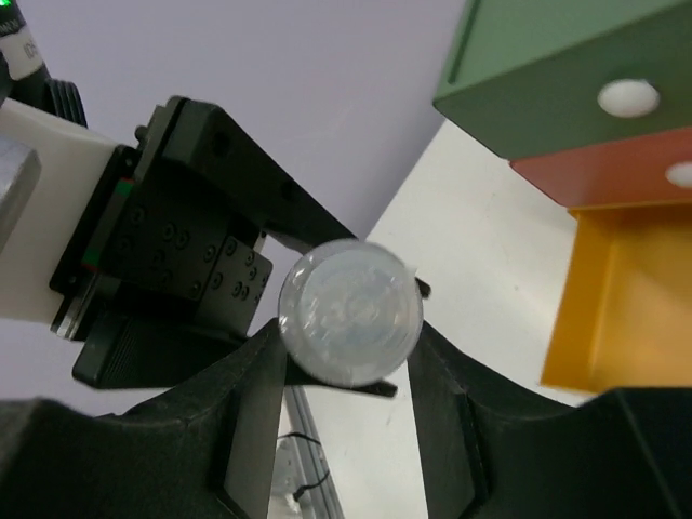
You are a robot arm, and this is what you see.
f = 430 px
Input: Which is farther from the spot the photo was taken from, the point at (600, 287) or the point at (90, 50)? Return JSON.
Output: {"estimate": "point at (90, 50)"}
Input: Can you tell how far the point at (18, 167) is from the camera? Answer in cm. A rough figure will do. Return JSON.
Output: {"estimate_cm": 11}
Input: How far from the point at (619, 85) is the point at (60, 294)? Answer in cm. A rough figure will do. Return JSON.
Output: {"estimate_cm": 24}
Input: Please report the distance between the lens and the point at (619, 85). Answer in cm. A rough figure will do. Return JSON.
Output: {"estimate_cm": 19}
